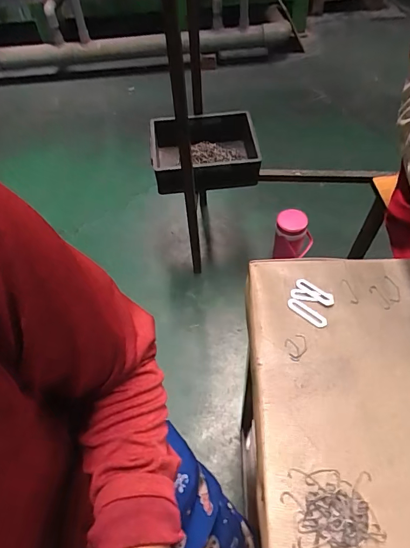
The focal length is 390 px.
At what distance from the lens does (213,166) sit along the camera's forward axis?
4.051 feet

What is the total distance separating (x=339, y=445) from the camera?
414mm

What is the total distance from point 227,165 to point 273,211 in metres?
0.566

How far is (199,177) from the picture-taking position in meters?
1.250

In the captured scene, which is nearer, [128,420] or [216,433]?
[128,420]

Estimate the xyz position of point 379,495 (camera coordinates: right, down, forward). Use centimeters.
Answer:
(17.1, 21.6, 38.6)

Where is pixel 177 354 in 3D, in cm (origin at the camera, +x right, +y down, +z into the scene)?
(-9.7, 28.5, 140.4)

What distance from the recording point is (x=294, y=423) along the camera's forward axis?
0.430 m

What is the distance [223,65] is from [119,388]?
273.5 cm

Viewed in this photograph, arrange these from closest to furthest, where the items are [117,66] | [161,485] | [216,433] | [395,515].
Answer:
[161,485], [395,515], [216,433], [117,66]

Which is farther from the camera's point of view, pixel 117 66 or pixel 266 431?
pixel 117 66

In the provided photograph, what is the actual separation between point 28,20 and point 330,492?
2.871 meters

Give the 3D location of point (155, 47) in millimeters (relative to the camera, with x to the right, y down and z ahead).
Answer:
(-268, -1224, 2139)

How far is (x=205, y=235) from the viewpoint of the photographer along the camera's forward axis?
5.464ft

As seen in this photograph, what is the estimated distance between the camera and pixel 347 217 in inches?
65.94

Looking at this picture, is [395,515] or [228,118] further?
[228,118]

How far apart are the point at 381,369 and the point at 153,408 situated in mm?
283

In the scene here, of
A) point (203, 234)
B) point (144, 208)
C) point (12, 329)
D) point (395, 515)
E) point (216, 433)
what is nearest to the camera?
point (12, 329)

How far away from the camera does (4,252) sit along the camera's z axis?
0.173 metres

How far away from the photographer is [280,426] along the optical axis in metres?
0.429

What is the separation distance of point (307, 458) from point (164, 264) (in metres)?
1.317

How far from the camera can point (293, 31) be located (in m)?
2.492

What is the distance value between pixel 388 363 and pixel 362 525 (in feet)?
0.567
